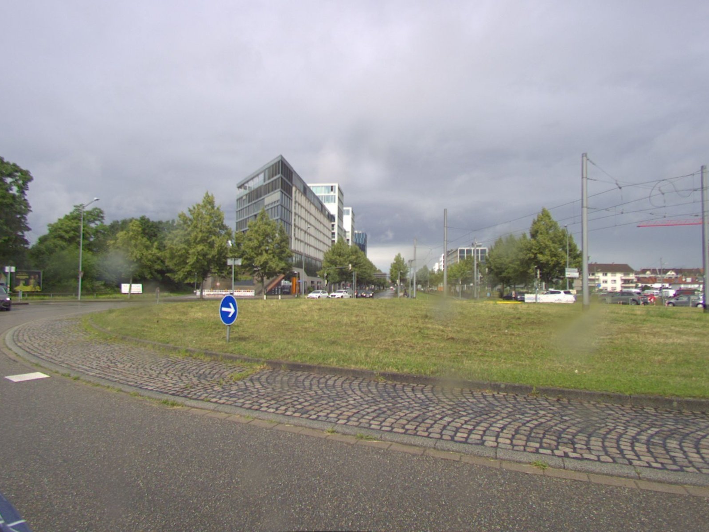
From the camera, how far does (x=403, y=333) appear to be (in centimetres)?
1020

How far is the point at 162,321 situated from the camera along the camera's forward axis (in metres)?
14.1

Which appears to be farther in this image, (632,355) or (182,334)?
(182,334)

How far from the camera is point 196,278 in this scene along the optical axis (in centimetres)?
5342

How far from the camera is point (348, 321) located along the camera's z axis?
45.8 feet

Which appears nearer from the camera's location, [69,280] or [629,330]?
[629,330]

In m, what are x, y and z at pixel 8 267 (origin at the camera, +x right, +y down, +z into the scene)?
(-39.70, 0.22, 48.65)

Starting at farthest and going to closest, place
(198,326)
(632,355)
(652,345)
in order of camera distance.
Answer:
(198,326)
(652,345)
(632,355)

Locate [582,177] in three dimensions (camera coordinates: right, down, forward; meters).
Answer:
(12.58, -4.78, 25.24)

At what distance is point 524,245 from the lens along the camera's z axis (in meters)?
73.9

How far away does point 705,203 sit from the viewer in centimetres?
2783

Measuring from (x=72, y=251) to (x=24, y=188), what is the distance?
2018cm

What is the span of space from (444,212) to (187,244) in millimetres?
31073

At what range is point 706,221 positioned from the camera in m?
27.7

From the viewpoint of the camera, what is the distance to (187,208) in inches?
2214

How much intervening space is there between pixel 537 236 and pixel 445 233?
39011 mm

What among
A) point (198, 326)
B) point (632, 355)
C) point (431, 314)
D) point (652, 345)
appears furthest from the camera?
point (431, 314)

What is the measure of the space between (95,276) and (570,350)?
68663 millimetres

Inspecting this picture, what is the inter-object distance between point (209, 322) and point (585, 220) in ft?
69.7

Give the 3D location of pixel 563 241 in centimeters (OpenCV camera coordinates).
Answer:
(3243, -373, 7061)

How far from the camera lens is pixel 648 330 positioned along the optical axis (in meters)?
12.3

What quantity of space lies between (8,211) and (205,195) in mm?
24960

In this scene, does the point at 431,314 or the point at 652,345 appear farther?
the point at 431,314
